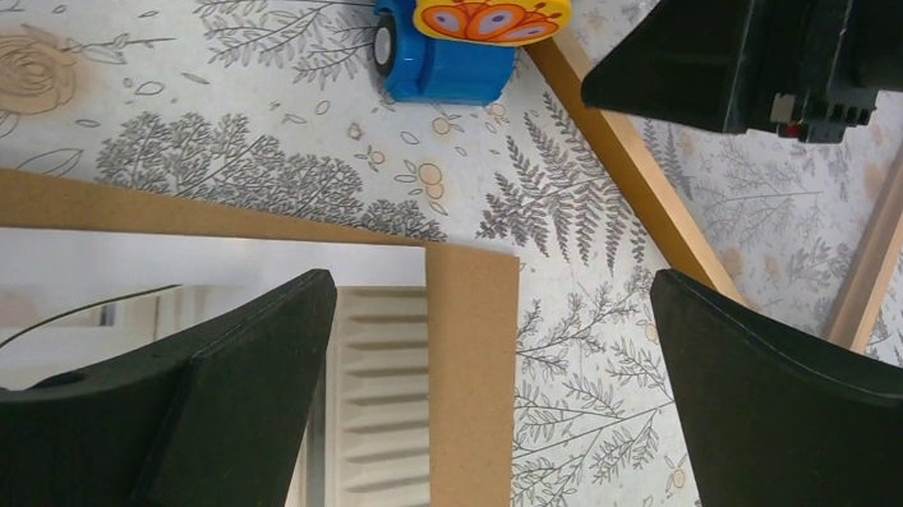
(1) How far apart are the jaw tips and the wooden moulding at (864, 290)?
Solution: 38.4 cm.
